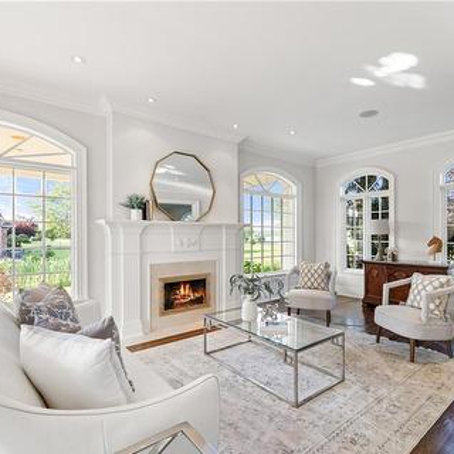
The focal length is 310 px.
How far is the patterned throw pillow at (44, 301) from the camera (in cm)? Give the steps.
Edges: (17, 306), (75, 306)
Real size ≈ 34.3 cm
Apparent size = 75 - 17 = 58 px
Distance from the camera = focal length * real size / apparent size = 310 * 34.3 / 58 = 183.3 cm
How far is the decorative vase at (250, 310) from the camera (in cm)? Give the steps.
Edges: (249, 295), (249, 322)
Real size ≈ 26.2 cm
Apparent size = 322 - 295 = 27 px
Distance from the camera = focal length * real size / apparent size = 310 * 26.2 / 27 = 300.8 cm
